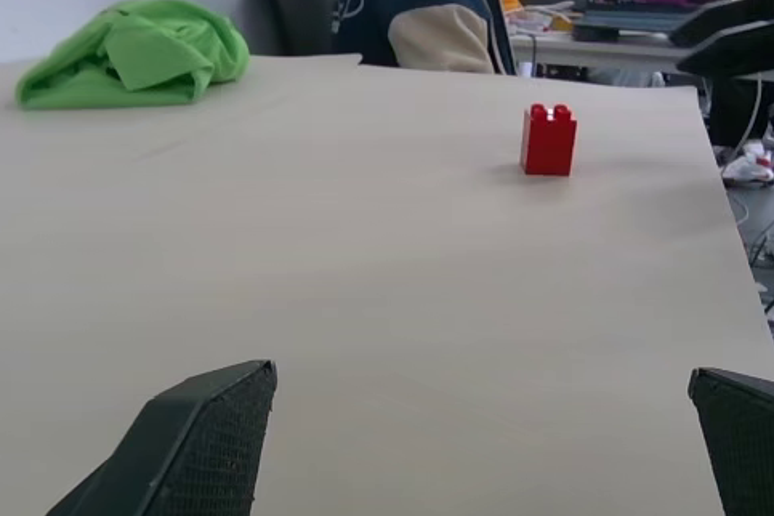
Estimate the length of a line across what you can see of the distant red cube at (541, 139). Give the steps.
Actual size: about 3.4 cm
Opposite edges: (522, 138), (573, 141)
Apparent size = sqrt((573 - 522)^2 + (141 - 138)^2) = 51 px
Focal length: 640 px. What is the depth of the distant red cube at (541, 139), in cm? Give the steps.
Depth = focal length * actual size / apparent size = 640 * 3.4 / 51 = 42.7 cm
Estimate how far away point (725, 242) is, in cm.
34.8
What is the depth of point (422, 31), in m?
0.865
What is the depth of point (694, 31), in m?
0.427
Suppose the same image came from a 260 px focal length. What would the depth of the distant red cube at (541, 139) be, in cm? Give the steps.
Depth = focal length * actual size / apparent size = 260 * 3.4 / 51 = 17.3 cm
